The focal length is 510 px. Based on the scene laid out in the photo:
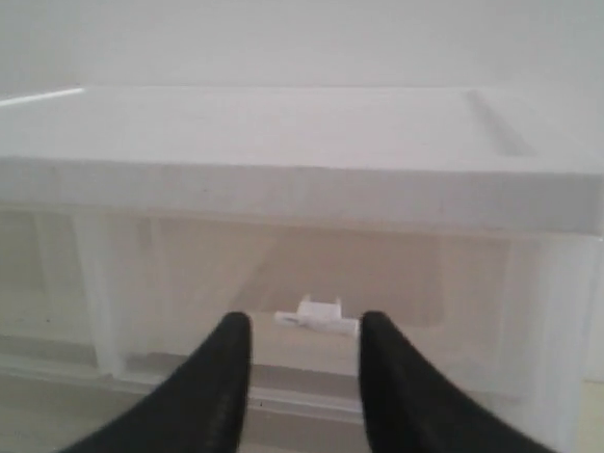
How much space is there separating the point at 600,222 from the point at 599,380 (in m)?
0.36

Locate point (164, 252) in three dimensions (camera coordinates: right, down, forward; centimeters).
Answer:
(-5.4, 1.0, 20.2)

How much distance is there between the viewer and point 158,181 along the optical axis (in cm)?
17.9

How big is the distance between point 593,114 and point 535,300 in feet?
0.81

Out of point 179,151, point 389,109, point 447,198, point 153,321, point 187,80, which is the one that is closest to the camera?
point 447,198

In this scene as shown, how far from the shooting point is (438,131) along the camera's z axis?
21.7 cm

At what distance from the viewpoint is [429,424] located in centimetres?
7.3

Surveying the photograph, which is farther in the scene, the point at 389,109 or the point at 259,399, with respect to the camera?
the point at 389,109

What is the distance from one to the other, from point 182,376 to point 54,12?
1.467ft

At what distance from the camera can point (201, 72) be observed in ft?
1.38

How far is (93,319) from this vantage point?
21.0 centimetres

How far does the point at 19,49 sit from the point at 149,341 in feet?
1.19

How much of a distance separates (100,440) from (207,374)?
0.071 ft

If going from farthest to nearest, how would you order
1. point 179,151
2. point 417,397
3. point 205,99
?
1. point 205,99
2. point 179,151
3. point 417,397

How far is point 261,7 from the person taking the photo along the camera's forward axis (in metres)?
0.39

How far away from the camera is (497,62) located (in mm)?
363

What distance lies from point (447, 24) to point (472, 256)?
0.814ft

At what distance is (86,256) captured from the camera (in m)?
0.20

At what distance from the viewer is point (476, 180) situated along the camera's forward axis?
152 mm

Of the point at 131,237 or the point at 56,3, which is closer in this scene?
the point at 131,237

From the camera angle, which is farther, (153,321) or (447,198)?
(153,321)

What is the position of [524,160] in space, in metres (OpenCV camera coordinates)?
(0.071, -0.021, 0.162)

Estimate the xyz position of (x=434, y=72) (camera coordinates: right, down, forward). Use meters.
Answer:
(0.098, -0.114, 0.376)
